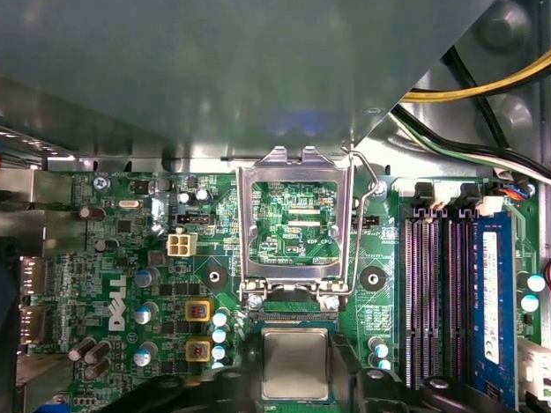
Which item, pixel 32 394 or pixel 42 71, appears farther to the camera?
pixel 32 394

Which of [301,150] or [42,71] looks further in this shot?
[301,150]

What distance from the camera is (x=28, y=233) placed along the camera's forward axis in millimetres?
137

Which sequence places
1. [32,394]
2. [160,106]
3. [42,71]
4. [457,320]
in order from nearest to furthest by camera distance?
1. [42,71]
2. [160,106]
3. [32,394]
4. [457,320]

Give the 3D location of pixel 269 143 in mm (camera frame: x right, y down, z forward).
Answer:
(-3, -26, 143)

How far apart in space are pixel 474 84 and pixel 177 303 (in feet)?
0.598

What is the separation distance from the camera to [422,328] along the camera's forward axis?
6.25 inches

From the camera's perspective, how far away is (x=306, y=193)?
6.56 inches

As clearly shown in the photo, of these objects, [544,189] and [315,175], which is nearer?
[315,175]

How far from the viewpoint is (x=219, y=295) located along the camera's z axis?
16.4 centimetres

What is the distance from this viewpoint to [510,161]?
16.1cm

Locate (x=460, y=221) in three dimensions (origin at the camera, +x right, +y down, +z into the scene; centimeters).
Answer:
(8.4, 0.7, 15.7)

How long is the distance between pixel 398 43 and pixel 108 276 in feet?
0.515

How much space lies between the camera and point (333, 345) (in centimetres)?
14.5

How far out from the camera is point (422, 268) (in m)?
0.160

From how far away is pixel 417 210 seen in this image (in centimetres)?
15.2

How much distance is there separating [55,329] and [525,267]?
0.225m

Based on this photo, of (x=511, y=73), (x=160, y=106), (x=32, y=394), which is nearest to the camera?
(x=160, y=106)

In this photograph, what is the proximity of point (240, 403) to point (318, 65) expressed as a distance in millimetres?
84

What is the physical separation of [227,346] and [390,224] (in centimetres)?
9.5

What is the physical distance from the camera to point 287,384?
153mm

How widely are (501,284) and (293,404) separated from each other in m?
0.103

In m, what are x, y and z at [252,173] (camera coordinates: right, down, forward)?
(-0.009, -0.013, 0.142)
